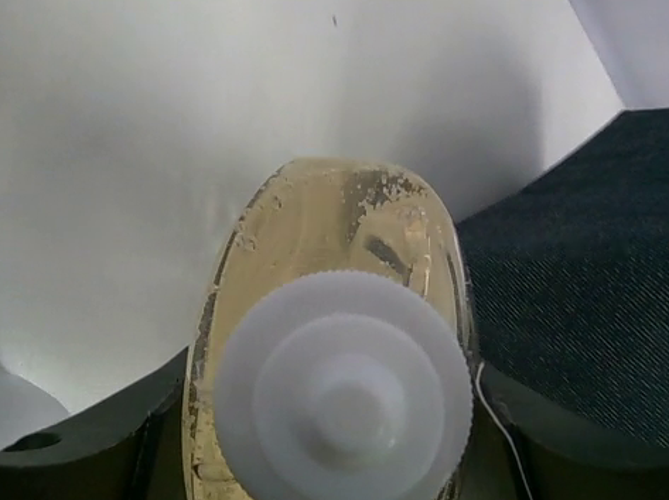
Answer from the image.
**Question:** The point at [147, 67] is how far from the camera?
A: 0.122m
B: 0.343m
C: 0.073m
D: 0.205m
**Answer:** D

**Question:** The point at [333, 496] and the point at [386, 407]: distance? Use m.
**Answer:** 0.013m

**Question:** Which is more close to camera, the point at [252, 105] or the point at [453, 30]?
A: the point at [252, 105]
B: the point at [453, 30]
**Answer:** A

**Question:** Which sits closer to the camera, the point at [333, 496] or the point at [152, 264], in this frame?
A: the point at [152, 264]
B: the point at [333, 496]
**Answer:** B

